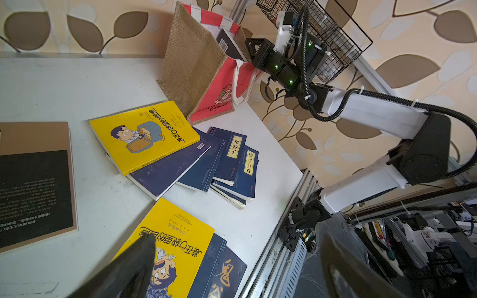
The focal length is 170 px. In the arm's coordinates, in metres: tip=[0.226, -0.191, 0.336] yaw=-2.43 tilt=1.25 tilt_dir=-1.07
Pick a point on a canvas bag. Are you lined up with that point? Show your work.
Canvas bag: pixel (202, 78)
Where the gripper would land, going straight down: (143, 283)
Offset right in the picture: about -0.016 m (measured in the arm's xy plane; from this camera angle, the point appears right of the landing spot)
Offset up in the picture: about 0.419 m
Picture right, in the arm's axes = (cos(yaw), sin(yaw)) = (cos(-2.43), sin(-2.43)) = (-0.757, -0.653)
Picture up, in the arm's axes = (-sin(yaw), cos(yaw)) = (0.653, -0.757)
Move = offset right * picture right + offset up * picture up = -0.016 * (-0.757, -0.653) + 0.419 * (0.653, -0.757) = (0.286, -0.307) m
New position = tip + move = (0.226, -0.191) + (0.286, -0.307) = (0.512, -0.498) m
Length of the move = sqrt(0.286^2 + (-0.307)^2) = 0.420 m
Lined up (within 0.02 m)? 0.420 >= 0.02, so no
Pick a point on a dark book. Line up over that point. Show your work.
Dark book: pixel (196, 179)
Where the gripper would land, going straight down: (143, 283)
Offset right in the picture: about 0.052 m
Offset up in the picture: about 0.201 m
Picture right, in the arm's axes = (cos(yaw), sin(yaw)) = (cos(-2.43), sin(-2.43)) = (-0.757, -0.653)
Picture up, in the arm's axes = (-sin(yaw), cos(yaw)) = (0.653, -0.757)
Move = offset right * picture right + offset up * picture up = 0.052 * (-0.757, -0.653) + 0.201 * (0.653, -0.757) = (0.092, -0.186) m
New position = tip + move = (0.226, -0.191) + (0.092, -0.186) = (0.318, -0.377) m
Length of the move = sqrt(0.092^2 + (-0.186)^2) = 0.208 m
Already lined up (within 0.02 m)? 0.208 >= 0.02, so no
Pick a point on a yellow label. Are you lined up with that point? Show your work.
Yellow label: pixel (234, 148)
Where the gripper would land, going straight down: (143, 283)
Offset right in the picture: about 0.148 m
Offset up in the picture: about 0.325 m
Picture right, in the arm's axes = (cos(yaw), sin(yaw)) = (cos(-2.43), sin(-2.43)) = (-0.757, -0.653)
Picture up, in the arm's axes = (-sin(yaw), cos(yaw)) = (0.653, -0.757)
Move = offset right * picture right + offset up * picture up = 0.148 * (-0.757, -0.653) + 0.325 * (0.653, -0.757) = (0.100, -0.343) m
New position = tip + move = (0.226, -0.191) + (0.100, -0.343) = (0.326, -0.534) m
Length of the move = sqrt(0.100^2 + (-0.343)^2) = 0.357 m
Lined up (within 0.02 m)? 0.357 >= 0.02, so no
